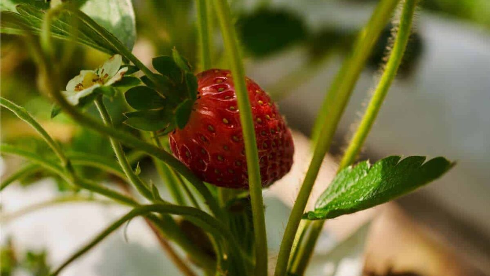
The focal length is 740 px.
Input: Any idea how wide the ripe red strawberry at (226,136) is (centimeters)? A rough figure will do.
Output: 3 cm
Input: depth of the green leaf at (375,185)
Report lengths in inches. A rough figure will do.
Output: 8 in
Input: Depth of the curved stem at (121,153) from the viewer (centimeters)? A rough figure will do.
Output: 20 cm
